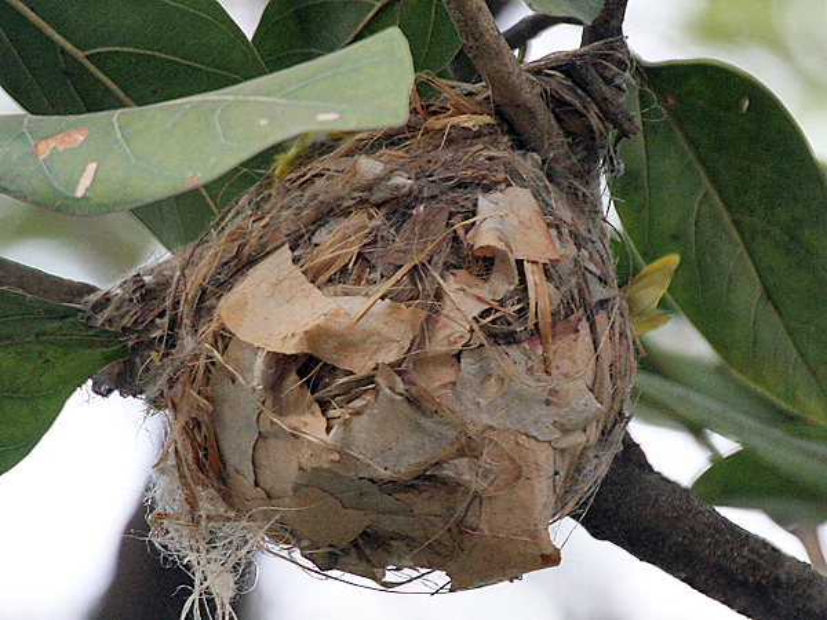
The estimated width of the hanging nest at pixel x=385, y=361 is 3.5 inches.
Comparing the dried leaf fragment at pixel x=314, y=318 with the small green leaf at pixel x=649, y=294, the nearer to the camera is the dried leaf fragment.
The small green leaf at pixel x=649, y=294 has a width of 0.3 inches.
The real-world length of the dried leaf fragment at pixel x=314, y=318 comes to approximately 1.3 inches.
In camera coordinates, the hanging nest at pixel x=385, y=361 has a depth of 9.7 inches.
